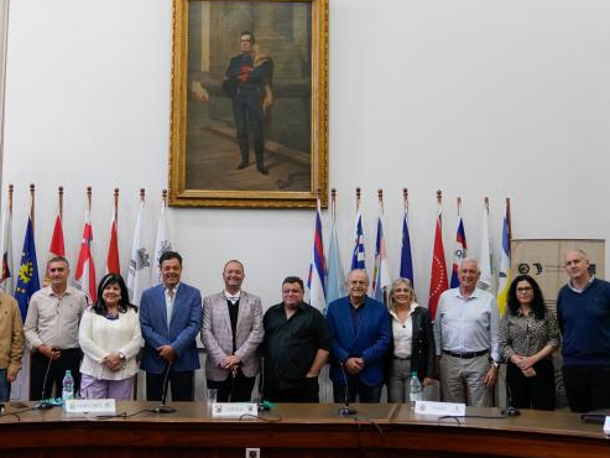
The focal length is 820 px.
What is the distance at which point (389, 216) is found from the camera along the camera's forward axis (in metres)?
6.56

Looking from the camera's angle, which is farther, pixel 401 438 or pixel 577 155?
pixel 577 155

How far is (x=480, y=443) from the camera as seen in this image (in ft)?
12.1

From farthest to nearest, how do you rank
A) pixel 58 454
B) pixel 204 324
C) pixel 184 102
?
pixel 184 102, pixel 204 324, pixel 58 454

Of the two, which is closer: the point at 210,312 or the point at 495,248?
the point at 210,312

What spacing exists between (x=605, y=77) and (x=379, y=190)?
2.03 m

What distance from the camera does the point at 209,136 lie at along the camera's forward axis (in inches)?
254

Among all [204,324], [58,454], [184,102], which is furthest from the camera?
[184,102]

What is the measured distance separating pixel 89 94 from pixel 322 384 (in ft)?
9.58

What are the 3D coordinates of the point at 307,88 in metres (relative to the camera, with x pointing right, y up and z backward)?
(0.02, 1.12, -6.54)

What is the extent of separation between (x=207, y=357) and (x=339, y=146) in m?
2.10

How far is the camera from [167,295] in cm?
548

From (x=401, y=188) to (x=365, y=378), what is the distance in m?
1.82

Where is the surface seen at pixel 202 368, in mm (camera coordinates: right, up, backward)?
(-796, -1075, -6322)

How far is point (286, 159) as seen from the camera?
21.3ft

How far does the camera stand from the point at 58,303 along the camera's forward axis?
18.1ft

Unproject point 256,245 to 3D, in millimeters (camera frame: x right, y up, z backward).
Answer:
(-380, -130, -6416)

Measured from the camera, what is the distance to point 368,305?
17.8ft

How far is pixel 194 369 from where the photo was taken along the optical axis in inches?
215

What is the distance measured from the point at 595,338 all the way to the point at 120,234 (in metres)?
3.51

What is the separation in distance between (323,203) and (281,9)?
1.61 m

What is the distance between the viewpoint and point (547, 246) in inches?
250

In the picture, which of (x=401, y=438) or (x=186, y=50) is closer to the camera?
(x=401, y=438)
